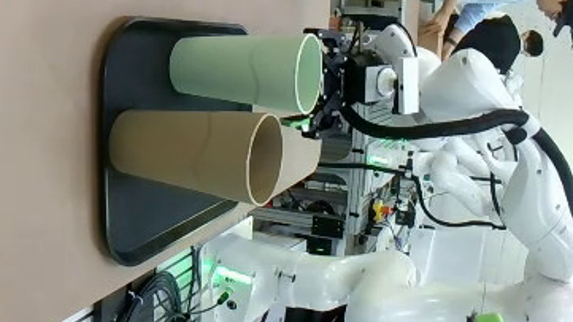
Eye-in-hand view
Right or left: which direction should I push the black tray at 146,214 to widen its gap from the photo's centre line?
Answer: left
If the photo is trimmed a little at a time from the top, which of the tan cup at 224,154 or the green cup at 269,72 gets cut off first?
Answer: the green cup
